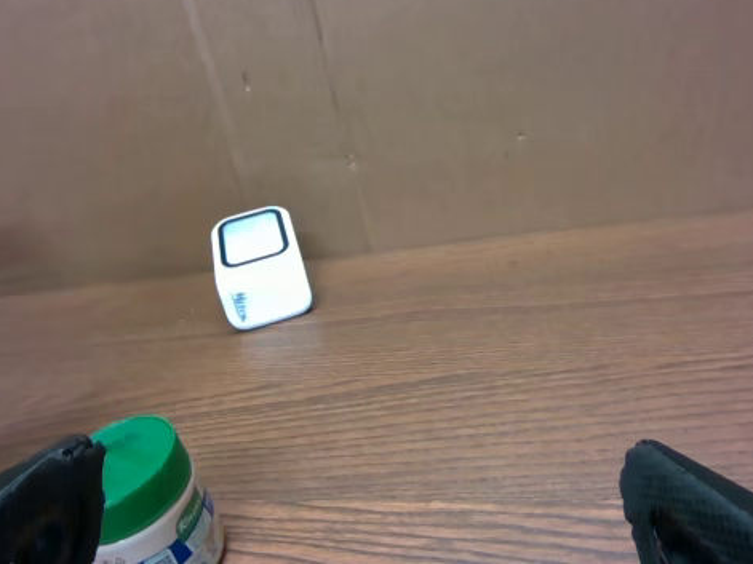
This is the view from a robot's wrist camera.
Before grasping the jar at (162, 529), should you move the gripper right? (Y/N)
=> N
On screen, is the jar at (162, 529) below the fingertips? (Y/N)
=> Y.
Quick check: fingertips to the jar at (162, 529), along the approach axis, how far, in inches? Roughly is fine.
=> Roughly 4 in.
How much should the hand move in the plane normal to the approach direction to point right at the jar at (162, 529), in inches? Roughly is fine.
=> Left: 4 in, then down: 6 in.
